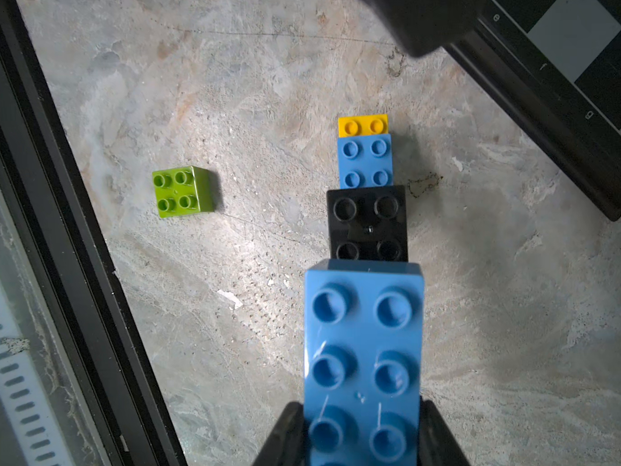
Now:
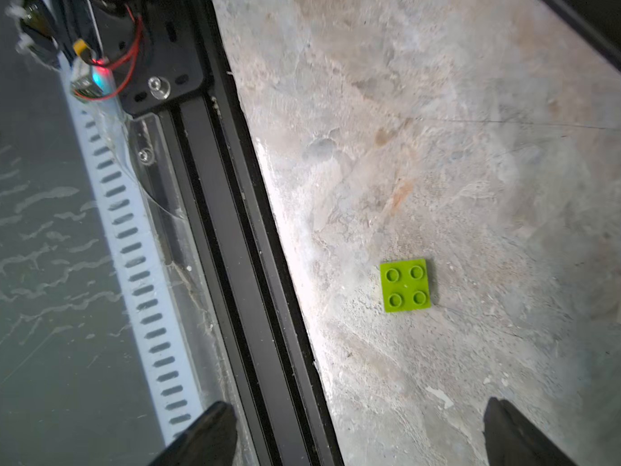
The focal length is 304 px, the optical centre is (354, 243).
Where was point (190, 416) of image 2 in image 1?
[2, 326]
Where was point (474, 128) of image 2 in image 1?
[250, 41]
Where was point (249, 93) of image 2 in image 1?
[28, 4]
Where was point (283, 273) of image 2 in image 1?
[79, 188]
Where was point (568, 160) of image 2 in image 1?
[335, 73]
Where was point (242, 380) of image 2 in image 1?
[46, 290]
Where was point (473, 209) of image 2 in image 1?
[251, 122]
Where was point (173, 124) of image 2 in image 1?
out of view
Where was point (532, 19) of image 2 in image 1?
out of view
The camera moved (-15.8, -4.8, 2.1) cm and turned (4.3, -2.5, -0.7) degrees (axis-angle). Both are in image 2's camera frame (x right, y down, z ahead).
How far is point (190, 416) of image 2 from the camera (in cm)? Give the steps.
Same point in image 1: (2, 326)
Lens distortion: small, but non-square pixels can throw off triangulation
Depth by eye ≈ 24.1 cm
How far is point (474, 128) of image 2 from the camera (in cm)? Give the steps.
Same point in image 1: (250, 41)
Lens distortion: small, but non-square pixels can throw off triangulation
Depth by eye ≈ 22.4 cm
